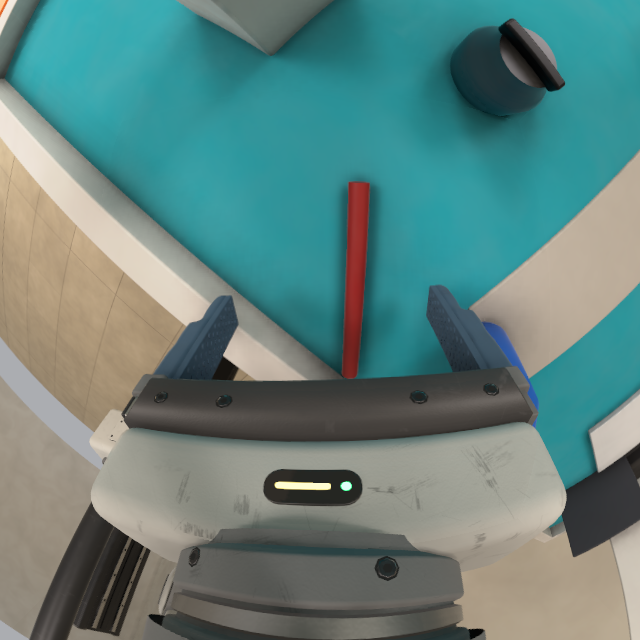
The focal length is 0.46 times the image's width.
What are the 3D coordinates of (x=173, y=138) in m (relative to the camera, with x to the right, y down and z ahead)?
(-0.095, -0.117, 0.148)

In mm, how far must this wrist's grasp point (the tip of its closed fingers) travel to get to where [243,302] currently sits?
69

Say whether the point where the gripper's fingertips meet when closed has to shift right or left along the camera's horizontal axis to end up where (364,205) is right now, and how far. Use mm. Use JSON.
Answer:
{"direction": "right", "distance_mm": 19}

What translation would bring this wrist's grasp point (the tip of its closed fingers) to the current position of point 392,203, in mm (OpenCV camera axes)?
(37, -60, -5)

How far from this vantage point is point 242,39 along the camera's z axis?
11.2 centimetres

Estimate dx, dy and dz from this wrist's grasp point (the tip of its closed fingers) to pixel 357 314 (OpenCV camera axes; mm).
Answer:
(18, 5, 23)

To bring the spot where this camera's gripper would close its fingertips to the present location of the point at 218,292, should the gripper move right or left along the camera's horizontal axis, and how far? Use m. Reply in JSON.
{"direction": "left", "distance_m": 0.073}

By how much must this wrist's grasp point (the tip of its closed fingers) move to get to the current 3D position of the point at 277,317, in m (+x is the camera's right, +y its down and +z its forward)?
(-0.036, 0.007, 0.045)

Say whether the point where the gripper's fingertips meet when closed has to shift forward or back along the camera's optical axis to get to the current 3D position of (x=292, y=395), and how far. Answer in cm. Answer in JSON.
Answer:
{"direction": "back", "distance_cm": 9.0}

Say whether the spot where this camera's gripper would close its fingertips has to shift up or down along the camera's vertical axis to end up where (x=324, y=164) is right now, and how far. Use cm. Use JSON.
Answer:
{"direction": "up", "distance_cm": 8.0}

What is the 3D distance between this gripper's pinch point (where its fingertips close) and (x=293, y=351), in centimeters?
5.8

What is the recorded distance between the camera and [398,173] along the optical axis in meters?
0.149

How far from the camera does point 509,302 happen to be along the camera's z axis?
17.7cm

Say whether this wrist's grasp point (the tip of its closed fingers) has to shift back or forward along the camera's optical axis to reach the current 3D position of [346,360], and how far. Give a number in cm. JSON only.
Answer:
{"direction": "forward", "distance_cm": 4.4}

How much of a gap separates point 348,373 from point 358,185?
130mm

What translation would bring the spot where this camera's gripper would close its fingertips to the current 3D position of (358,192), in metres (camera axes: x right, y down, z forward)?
(0.015, -0.060, -0.017)

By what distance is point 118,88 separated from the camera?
12.6cm

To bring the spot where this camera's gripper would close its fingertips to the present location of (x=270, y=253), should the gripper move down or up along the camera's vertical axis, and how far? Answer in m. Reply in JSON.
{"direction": "up", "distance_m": 0.034}
